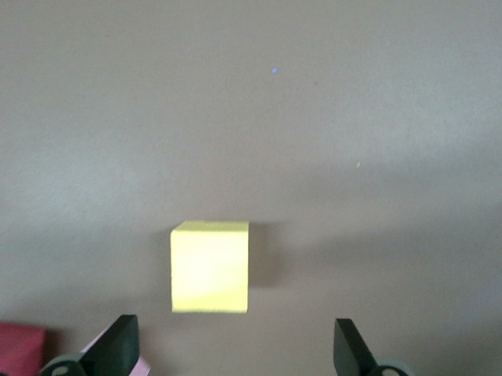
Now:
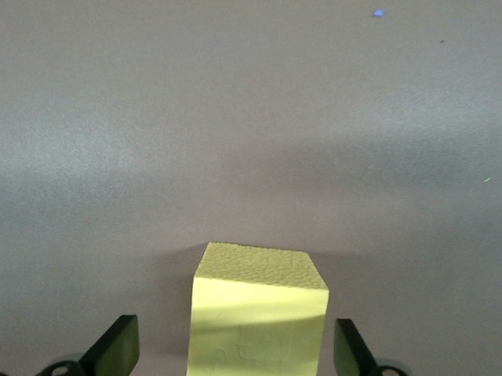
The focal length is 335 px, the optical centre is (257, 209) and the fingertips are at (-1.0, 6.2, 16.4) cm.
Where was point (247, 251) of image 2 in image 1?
[209, 222]
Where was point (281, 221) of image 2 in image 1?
[229, 203]
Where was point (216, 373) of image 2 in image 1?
[190, 290]
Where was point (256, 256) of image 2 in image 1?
[212, 224]
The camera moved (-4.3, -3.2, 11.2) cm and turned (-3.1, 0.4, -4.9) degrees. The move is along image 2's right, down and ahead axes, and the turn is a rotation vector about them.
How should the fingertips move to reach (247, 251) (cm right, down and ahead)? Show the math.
Match in image 1: (209, 222)
Lens distortion: small
Corrected for the turn = (209, 222) rotated by (3.1, -0.4, 4.9) degrees = (206, 200)
Disparity in y = 200 - 251 = -51 px
Pixels from centre = 200 - 209 = -9 px
Depth = (focal length * move down - pixels from centre * move ahead) / disparity = (335 * (-3.2) - (-9) * 11.2) / (-51) = (-1072 - (-100.8)) / (-51) = -971.2 / (-51) = 19.0 cm
Right of the camera = (x - centre x) * depth / focal length = (247 - 257) * 19.0 / 335 = -0.6 cm
Down from the camera = (y - centre y) * depth / focal length = (251 - 209) * 19.0 / 335 = 2.4 cm
From the fingertips = (right, down, depth) - fingertips = (-0.6, 2.4, 19.0) - (-1.0, 6.2, 16.4) = (0.4, -3.8, 2.6) cm
Between the fingers? no
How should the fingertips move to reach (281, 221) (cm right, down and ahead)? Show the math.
Match in image 1: (229, 203)
Lens distortion: small
Corrected for the turn = (229, 203) rotated by (3.1, -0.4, 4.9) degrees = (228, 182)
Disparity in x = 228 - 281 = -53 px
Pixels from centre = 228 - 257 = -29 px
Depth = (focal length * move right - pixels from centre * move ahead) / disparity = (335 * (-4.3) - (-29) * 11.2) / (-53) = (-1440.5 - (-324.8)) / (-53) = -1115.7 / (-53) = 21.1 cm
Right of the camera = (x - centre x) * depth / focal length = (281 - 257) * 21.1 / 335 = 1.5 cm
Down from the camera = (y - centre y) * depth / focal length = (221 - 209) * 21.1 / 335 = 0.8 cm
From the fingertips = (right, down, depth) - fingertips = (1.5, 0.8, 21.1) - (-1.0, 6.2, 16.4) = (2.5, -5.4, 4.7) cm
Between the fingers? no
